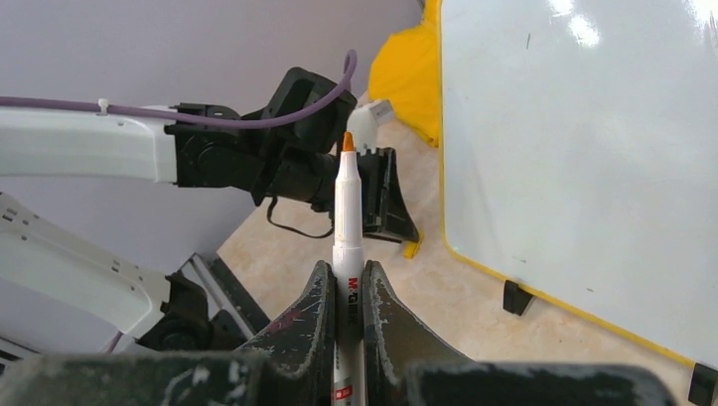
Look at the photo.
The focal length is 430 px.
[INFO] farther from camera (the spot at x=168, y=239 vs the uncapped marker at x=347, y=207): The spot at x=168, y=239.
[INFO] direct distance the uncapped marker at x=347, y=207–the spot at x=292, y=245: 0.57 m.
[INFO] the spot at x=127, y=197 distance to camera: 0.74 m.
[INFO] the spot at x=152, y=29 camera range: 0.69 m.
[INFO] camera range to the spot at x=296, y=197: 0.45 m.
